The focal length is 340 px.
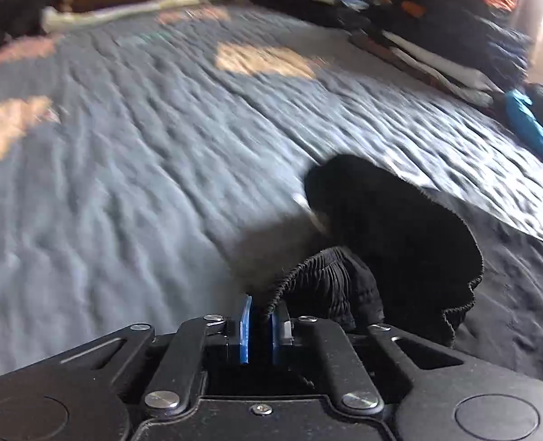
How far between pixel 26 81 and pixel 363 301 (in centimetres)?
70.3

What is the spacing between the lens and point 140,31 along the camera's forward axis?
0.733 metres

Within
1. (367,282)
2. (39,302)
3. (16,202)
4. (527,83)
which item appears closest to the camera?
(367,282)

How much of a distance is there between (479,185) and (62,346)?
497mm

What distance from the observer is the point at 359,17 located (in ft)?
2.699

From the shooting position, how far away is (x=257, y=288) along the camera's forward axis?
25.0 centimetres

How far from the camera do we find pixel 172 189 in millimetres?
314

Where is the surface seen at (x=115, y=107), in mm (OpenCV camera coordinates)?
(-221, -162, 426)

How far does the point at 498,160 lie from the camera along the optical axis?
1.490 feet

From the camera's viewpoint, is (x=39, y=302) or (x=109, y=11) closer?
(x=39, y=302)

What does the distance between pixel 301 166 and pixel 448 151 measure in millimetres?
245

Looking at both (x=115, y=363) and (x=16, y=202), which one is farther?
(x=16, y=202)

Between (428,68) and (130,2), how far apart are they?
0.896m

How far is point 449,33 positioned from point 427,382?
778mm

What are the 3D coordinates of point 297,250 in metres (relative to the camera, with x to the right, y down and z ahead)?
(0.021, 0.025, 0.281)

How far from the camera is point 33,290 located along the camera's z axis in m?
0.211

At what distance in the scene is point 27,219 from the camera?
26.0 cm

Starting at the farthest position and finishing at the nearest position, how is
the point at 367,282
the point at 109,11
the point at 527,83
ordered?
the point at 109,11 > the point at 527,83 > the point at 367,282

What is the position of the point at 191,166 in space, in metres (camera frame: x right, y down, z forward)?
(-0.083, -0.056, 0.343)

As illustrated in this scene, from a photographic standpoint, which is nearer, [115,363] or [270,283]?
[115,363]

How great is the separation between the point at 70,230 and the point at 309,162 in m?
0.258

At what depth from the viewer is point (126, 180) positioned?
0.315 meters

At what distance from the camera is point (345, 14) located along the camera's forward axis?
868mm
